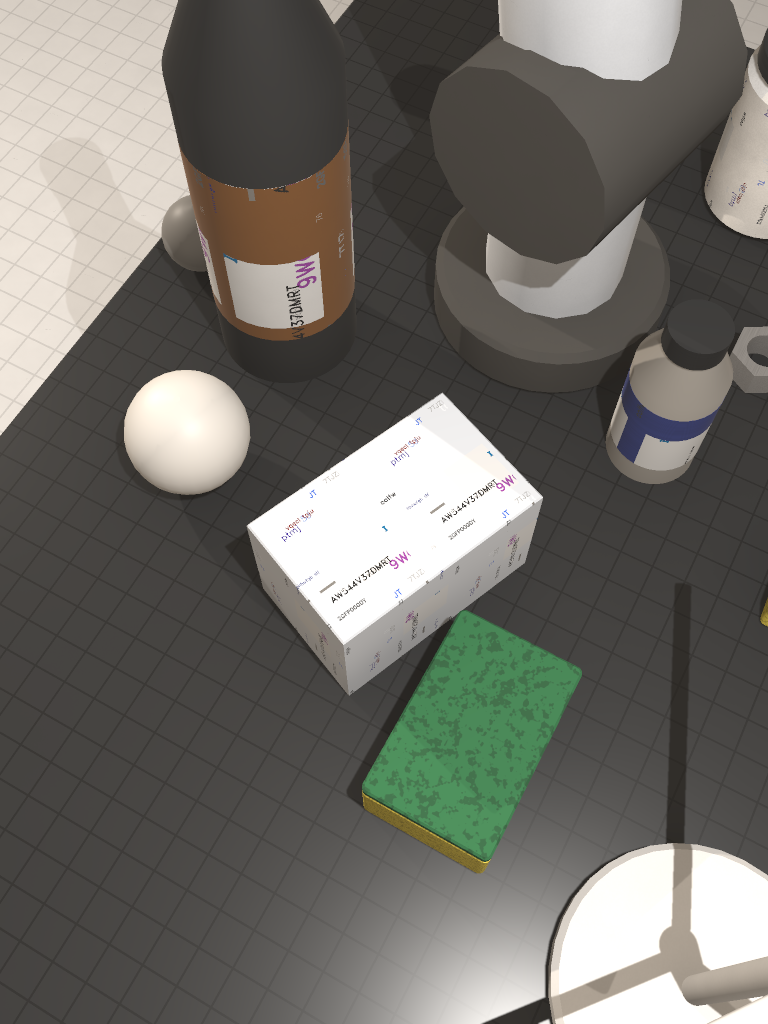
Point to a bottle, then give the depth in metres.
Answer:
(672, 393), 0.498 metres

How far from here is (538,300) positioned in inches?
22.18

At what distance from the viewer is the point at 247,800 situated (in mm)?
495

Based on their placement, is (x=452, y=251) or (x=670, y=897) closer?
(x=670, y=897)

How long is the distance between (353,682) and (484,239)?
0.845 ft

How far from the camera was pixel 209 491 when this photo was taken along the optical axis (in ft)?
1.858

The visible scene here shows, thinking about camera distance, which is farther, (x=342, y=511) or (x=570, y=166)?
(x=342, y=511)

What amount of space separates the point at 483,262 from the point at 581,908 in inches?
13.10

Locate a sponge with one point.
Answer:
[470, 740]

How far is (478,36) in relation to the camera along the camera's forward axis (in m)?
0.719

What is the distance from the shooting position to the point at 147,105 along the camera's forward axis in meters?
1.689

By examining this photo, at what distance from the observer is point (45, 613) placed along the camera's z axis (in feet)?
1.759

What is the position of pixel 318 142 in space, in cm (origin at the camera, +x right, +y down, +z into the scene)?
(-2.7, -15.5, 45.3)

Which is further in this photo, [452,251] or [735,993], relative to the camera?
[452,251]

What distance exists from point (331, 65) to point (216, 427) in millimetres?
174

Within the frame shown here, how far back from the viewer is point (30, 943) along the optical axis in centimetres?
46.8

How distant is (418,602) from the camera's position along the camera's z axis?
477 mm

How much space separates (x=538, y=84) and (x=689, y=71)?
75 mm

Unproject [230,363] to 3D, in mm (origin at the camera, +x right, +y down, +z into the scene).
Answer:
(-86, -83, 602)
